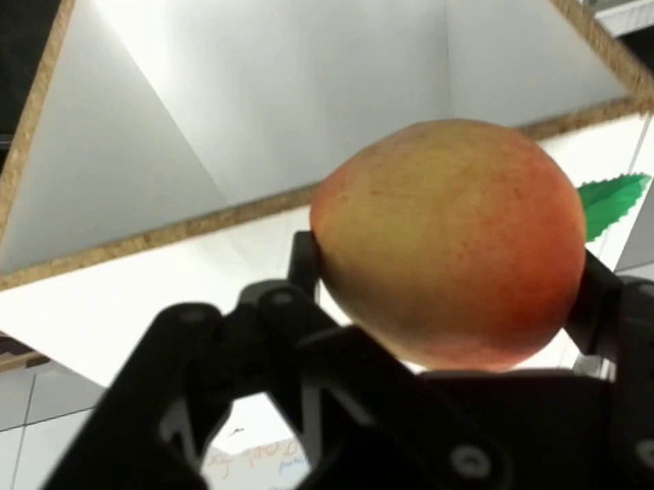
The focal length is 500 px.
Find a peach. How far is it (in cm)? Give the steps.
Pixel: (449, 244)
Edge pixels: (352, 319), (563, 172)
Apparent span = sqrt((563 - 352)**2 + (319 - 172)**2) = 257 px
Actual span ~ 7.1 cm
Distance = focal length * actual span / apparent span = 500 * 7.1 / 257 = 13.8 cm
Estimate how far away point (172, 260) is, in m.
0.21
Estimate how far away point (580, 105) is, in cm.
22.1
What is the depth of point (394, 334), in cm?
13.8
